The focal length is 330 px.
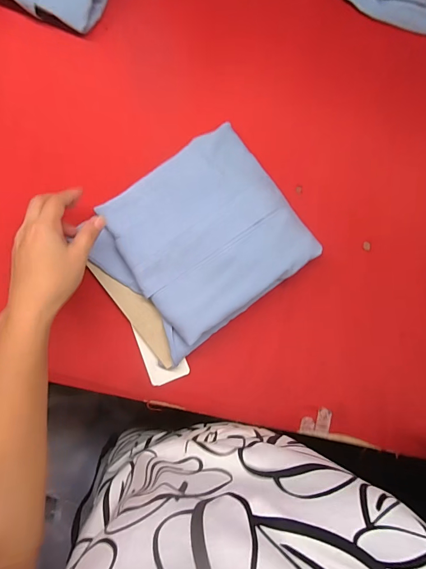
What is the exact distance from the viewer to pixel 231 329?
16.80 inches

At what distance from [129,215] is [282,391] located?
298mm

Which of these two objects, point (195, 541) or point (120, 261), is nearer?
point (195, 541)

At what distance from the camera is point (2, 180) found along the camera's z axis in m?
0.40

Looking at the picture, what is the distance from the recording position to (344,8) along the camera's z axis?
0.47 meters

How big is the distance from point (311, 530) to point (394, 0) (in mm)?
652

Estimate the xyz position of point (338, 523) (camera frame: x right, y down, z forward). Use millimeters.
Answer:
(79, 151, 210)

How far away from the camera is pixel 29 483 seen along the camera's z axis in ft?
0.90

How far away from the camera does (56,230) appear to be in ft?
1.06

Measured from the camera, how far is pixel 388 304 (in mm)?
462

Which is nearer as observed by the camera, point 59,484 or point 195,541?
point 195,541

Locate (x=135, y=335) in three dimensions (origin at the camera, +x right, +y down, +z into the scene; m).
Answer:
(-0.097, 0.064, 0.413)

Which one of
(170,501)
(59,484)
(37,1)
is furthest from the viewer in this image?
(59,484)

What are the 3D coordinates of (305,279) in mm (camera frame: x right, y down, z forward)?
(125, -7, 451)

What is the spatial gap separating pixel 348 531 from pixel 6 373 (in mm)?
278

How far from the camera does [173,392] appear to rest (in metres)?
0.41

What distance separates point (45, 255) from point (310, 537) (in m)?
0.30

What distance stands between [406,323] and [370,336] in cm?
5.6

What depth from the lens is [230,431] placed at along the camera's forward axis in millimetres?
368

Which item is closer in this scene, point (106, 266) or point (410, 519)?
point (410, 519)

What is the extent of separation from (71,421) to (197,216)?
2.708 feet

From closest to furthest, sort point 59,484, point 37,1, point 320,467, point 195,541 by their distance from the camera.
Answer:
point 195,541, point 320,467, point 37,1, point 59,484

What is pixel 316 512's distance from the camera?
0.22 m
